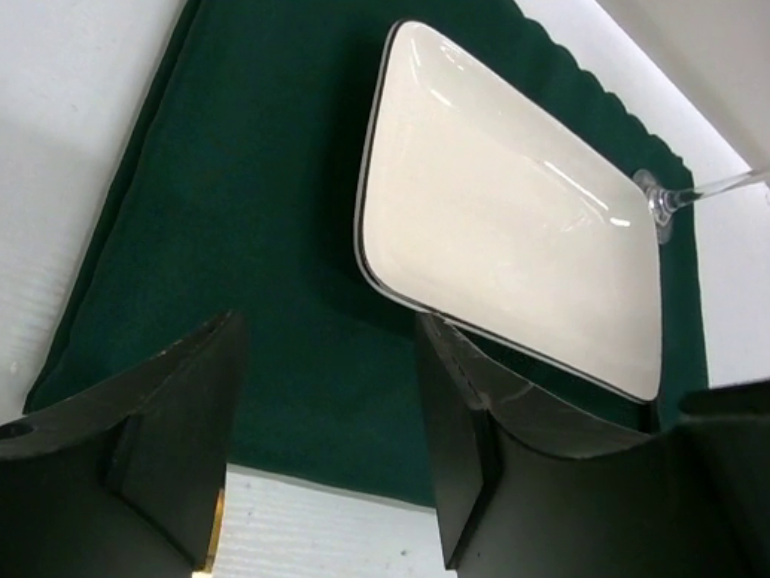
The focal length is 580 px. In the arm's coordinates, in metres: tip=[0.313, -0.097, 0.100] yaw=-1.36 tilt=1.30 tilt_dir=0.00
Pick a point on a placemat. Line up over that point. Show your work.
Placemat: pixel (228, 215)
Going straight down, the gripper lands at: (204, 370)
Gap right in the image: about 0.003 m
Gap up in the image: about 0.063 m
Image right, in the arm's axes = (cos(yaw), sin(yaw)) = (cos(-1.36), sin(-1.36)) = (0.209, -0.978)
Image up, in the arm's axes = (-sin(yaw), cos(yaw)) = (0.978, 0.209)
Move = gap right * image right + gap up * image up = 0.003 * (0.209, -0.978) + 0.063 * (0.978, 0.209) = (0.062, 0.010) m
Target = tip + move = (0.313, -0.097) + (0.062, 0.010) = (0.375, -0.087) m
Distance to move = sqrt(0.062^2 + 0.010^2) = 0.063 m
Lined up to begin with (within 0.02 m)? 0.063 >= 0.02, so no
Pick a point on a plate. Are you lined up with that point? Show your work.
Plate: pixel (499, 227)
Going straight down, the gripper lands at: (204, 370)
Gap right in the image: about 0.165 m
Gap up in the image: about 0.094 m
Image right, in the arm's axes = (cos(yaw), sin(yaw)) = (cos(-1.36), sin(-1.36)) = (0.209, -0.978)
Image up, in the arm's axes = (-sin(yaw), cos(yaw)) = (0.978, 0.209)
Move = gap right * image right + gap up * image up = 0.165 * (0.209, -0.978) + 0.094 * (0.978, 0.209) = (0.126, -0.142) m
Target = tip + move = (0.313, -0.097) + (0.126, -0.142) = (0.439, -0.239) m
Distance to move = sqrt(0.126^2 + (-0.142)^2) = 0.190 m
Lined up (within 0.02 m)? 0.190 >= 0.02, so no
